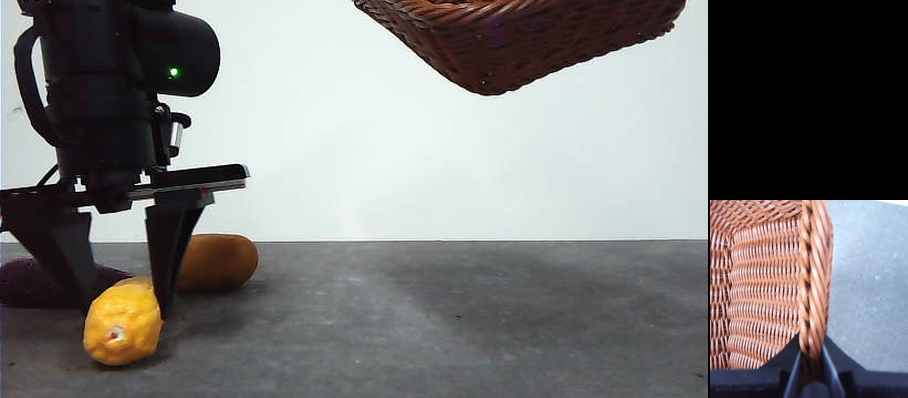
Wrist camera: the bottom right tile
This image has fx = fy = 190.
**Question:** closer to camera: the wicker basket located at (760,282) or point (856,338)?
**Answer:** The wicker basket located at (760,282).

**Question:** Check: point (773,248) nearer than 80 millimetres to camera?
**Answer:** No.

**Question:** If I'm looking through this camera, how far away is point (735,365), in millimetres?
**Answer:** 211 millimetres.

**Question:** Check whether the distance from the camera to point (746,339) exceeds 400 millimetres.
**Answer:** No.

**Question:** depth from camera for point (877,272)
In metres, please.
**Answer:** 0.478 metres.

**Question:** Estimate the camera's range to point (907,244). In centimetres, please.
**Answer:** 49.8 centimetres.

